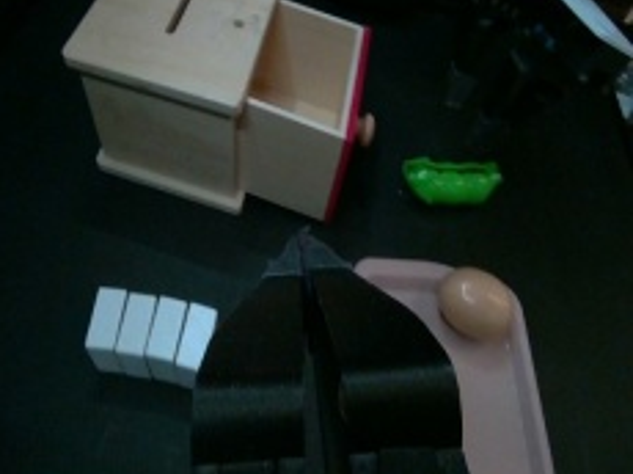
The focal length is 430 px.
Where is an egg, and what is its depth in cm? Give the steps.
Pixel: (474, 304)
Edges: (438, 304), (510, 304)
Span in pixels = 510 - 438 = 72 px
Actual span ≈ 5.4 cm
Distance = focal length * actual span / span in pixels = 430 * 5.4 / 72 = 32.2 cm
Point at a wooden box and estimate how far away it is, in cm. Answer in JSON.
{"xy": [207, 86], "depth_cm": 32.3}
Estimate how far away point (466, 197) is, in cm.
39.7
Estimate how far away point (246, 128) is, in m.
0.347
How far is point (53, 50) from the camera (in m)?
0.480
